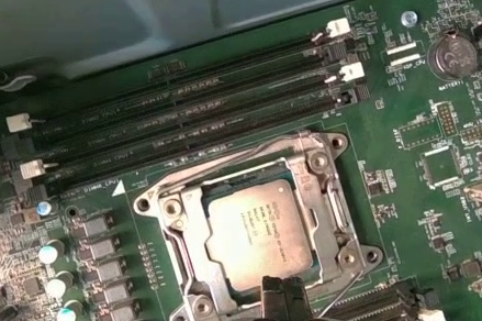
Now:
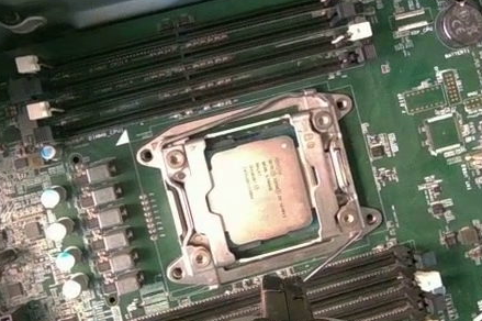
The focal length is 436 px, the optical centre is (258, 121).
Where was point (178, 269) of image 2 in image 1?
[180, 318]
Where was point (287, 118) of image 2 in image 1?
[282, 161]
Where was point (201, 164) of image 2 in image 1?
[198, 212]
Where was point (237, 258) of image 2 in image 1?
[239, 305]
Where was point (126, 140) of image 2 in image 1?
[122, 190]
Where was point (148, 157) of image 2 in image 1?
[145, 207]
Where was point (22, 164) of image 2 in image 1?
[18, 220]
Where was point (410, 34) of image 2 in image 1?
[402, 68]
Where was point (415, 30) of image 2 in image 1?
[408, 63]
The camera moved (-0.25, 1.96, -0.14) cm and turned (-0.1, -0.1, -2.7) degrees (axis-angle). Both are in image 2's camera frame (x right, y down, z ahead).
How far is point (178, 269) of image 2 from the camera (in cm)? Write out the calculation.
Same point in image 1: (180, 318)
Lens distortion: small
Corrected for the turn = (180, 318) rotated by (0.1, 0.1, 2.7) degrees = (172, 313)
Shift in y = 313 − 269 = 44 px
Pixels from centre = 313 − 121 = 192 px
Depth = (focal length × move down − pixels from centre × move ahead) ÷ shift = (436 × 1.96 − 192 × (-0.14)) ÷ 44 = (854.56 − (-26.88)) ÷ 44 = 881.44 ÷ 44 = 20.0 cm
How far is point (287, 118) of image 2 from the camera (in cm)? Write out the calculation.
Same point in image 1: (282, 161)
Lens distortion: small
Corrected for the turn = (282, 161) rotated by (0.1, 0.1, 2.7) degrees = (281, 161)
Shift in y = 161 − 118 = 43 px
Pixels from centre = 161 − 121 = 40 px
Depth = (focal length × move down − pixels from centre × move ahead) ÷ shift = (436 × 1.96 − 40 × (-0.14)) ÷ 43 = (854.56 − (-5.6)) ÷ 43 = 860.16 ÷ 43 = 20.0 cm
